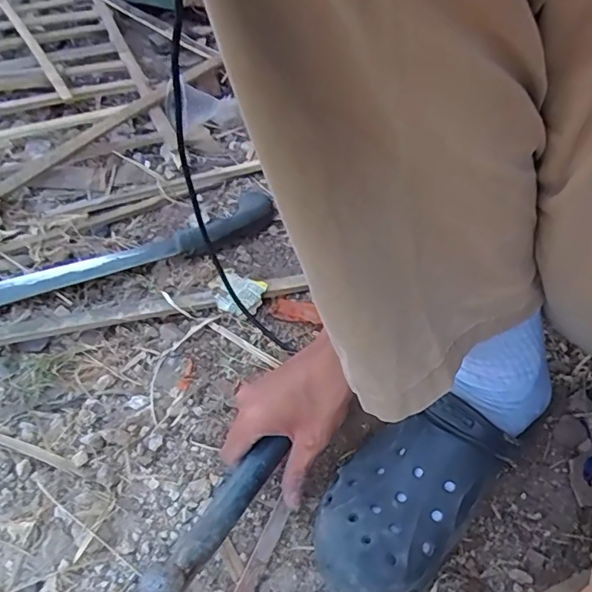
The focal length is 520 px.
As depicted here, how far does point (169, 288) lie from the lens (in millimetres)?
628

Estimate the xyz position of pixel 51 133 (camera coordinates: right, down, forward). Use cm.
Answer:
(-36.9, -24.0, 85.3)

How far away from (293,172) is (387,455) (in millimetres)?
285

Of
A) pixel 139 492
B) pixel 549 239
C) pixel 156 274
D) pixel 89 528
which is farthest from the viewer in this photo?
pixel 156 274

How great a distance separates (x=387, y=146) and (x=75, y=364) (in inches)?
17.14

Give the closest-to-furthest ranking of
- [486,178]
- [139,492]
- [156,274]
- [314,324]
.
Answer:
[486,178], [139,492], [314,324], [156,274]

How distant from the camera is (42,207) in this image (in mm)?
741

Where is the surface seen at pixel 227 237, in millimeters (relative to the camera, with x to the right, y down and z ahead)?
(-83, -68, 667)

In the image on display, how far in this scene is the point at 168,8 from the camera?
109.4 centimetres

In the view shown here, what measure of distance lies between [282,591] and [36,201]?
2.010ft

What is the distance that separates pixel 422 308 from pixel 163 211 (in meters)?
0.52

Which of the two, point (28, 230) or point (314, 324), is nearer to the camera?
point (314, 324)

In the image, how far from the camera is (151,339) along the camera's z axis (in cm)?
57.4

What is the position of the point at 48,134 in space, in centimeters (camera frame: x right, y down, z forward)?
(-37.2, -23.7, 85.0)

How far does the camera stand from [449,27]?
0.17 m

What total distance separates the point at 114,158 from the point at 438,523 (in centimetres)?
69.1

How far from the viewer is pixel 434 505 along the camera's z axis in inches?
14.69

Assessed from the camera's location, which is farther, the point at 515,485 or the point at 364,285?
the point at 515,485

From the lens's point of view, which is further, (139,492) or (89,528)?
(139,492)

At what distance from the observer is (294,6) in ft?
0.58

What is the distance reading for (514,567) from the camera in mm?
400

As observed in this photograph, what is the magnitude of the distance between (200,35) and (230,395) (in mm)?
774

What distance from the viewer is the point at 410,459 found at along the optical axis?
0.40 metres
